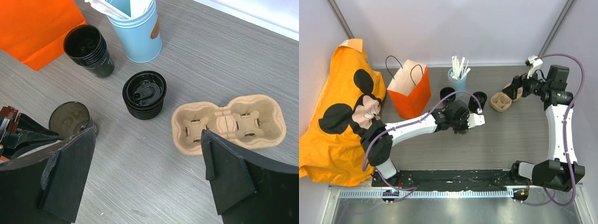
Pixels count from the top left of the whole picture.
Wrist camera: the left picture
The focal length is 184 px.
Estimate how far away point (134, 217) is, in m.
0.398
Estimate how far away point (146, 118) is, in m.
0.429
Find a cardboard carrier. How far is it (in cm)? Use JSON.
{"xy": [229, 123], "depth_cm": 35.9}
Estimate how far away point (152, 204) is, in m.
0.400
